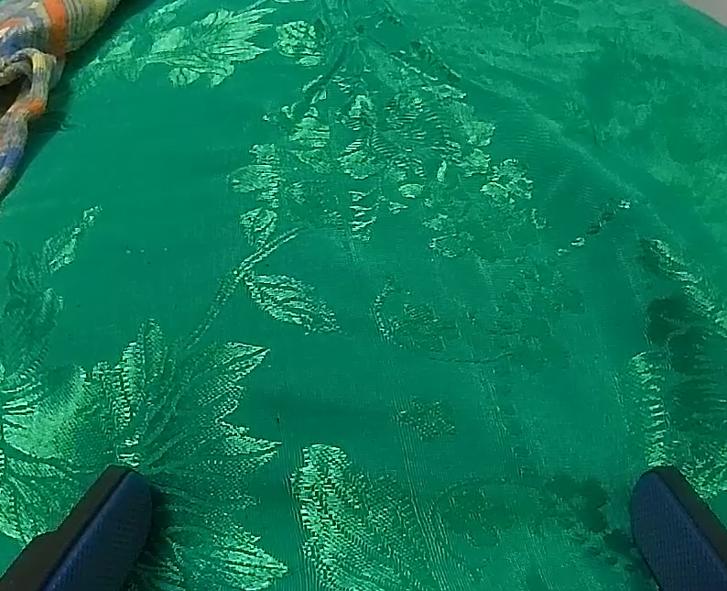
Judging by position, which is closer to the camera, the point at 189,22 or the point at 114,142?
the point at 114,142

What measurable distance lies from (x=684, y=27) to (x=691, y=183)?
0.557ft

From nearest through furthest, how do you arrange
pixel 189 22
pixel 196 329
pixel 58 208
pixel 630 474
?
1. pixel 630 474
2. pixel 196 329
3. pixel 58 208
4. pixel 189 22

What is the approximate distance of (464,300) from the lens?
14.0cm

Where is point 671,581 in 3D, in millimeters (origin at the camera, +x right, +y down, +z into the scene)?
(54, 50, 79)

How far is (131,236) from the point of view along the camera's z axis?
16.1cm

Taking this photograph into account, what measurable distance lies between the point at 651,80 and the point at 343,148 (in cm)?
14.6

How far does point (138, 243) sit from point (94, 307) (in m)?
0.03

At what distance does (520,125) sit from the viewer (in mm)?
187

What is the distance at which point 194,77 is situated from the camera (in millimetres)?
228

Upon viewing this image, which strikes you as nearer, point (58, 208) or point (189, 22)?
point (58, 208)

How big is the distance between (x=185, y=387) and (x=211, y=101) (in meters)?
0.13

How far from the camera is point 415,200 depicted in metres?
0.17

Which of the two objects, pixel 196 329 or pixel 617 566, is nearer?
pixel 617 566

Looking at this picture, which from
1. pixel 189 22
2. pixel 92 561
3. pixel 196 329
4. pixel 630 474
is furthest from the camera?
pixel 189 22

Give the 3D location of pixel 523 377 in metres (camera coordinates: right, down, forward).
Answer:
(0.036, 0.019, 0.125)

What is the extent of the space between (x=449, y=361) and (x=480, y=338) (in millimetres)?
10

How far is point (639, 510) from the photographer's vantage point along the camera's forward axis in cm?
9.6

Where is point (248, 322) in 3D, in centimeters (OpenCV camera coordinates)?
(-2.8, 0.7, 13.8)

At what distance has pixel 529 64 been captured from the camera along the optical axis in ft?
0.73

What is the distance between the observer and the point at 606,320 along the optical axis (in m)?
0.13

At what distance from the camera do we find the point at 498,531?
0.10 metres

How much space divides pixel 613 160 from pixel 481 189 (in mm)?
50
